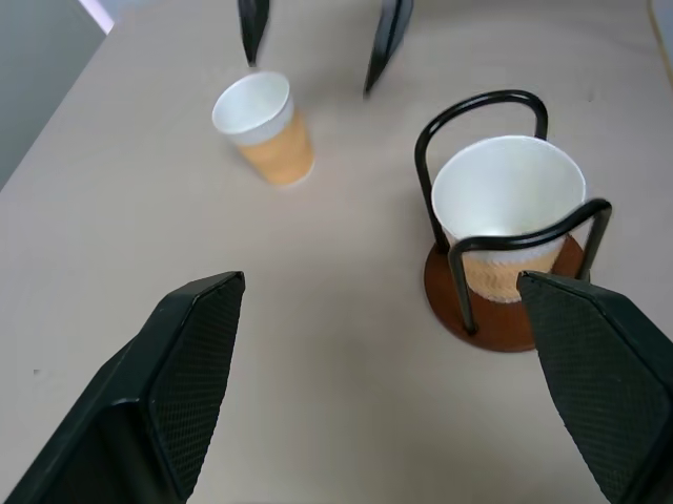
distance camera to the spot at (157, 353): 0.064 m
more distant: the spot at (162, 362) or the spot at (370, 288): the spot at (370, 288)
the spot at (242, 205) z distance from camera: 0.406 m
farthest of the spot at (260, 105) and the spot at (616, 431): the spot at (260, 105)
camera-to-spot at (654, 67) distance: 0.325 m
